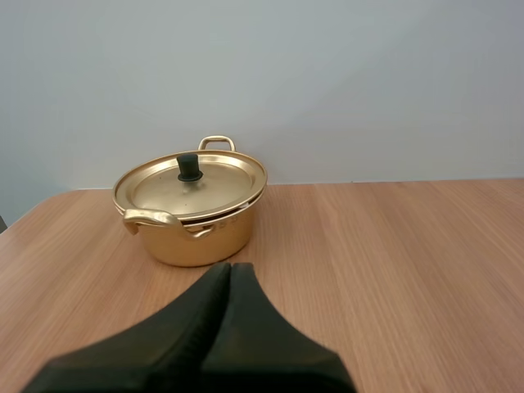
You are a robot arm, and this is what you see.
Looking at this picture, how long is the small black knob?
About 3.1 centimeters.
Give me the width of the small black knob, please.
It's about 2.2 centimeters across.
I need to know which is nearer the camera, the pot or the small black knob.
That's the pot.
